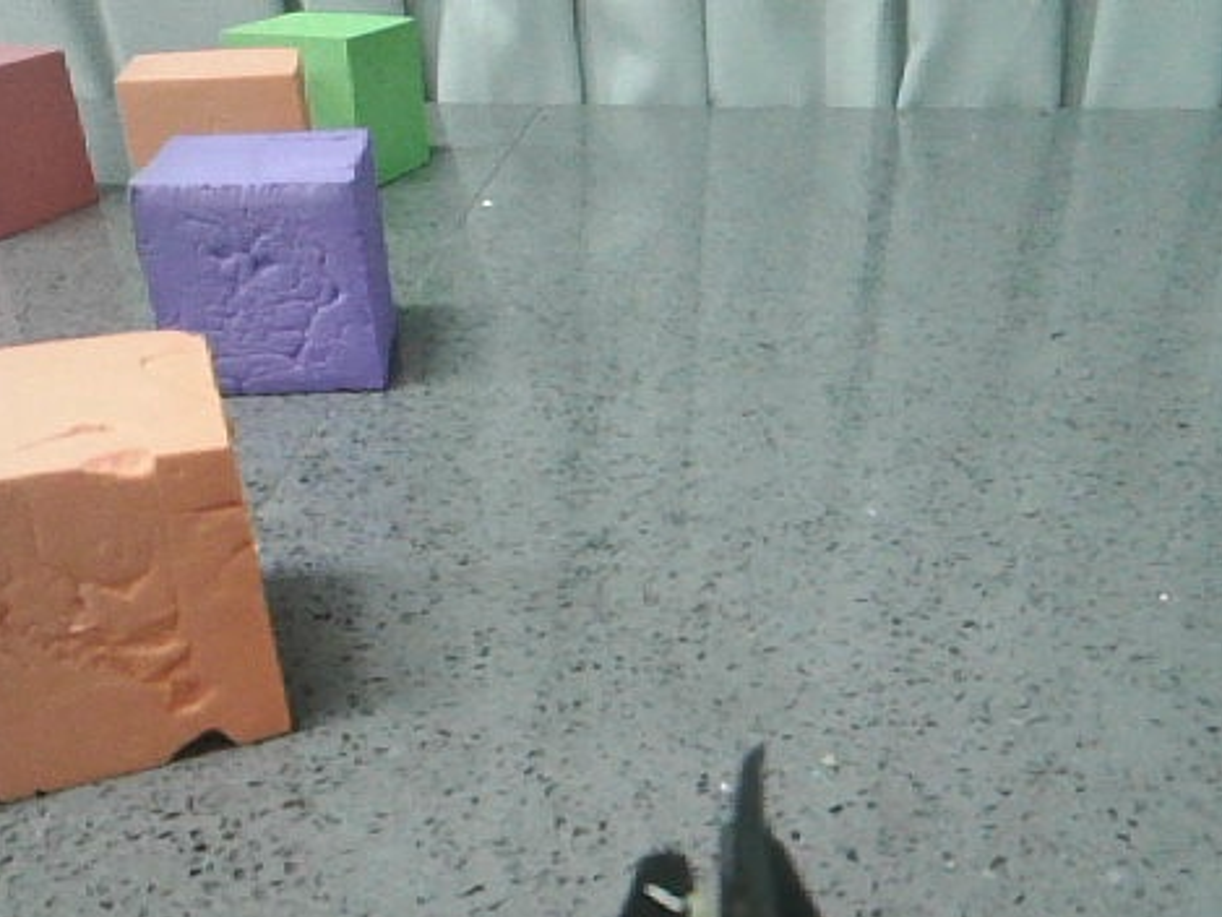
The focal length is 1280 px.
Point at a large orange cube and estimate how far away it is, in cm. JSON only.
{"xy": [58, 582], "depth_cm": 20.6}
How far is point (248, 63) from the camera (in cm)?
47.9
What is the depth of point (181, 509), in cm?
20.9
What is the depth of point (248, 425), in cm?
35.3
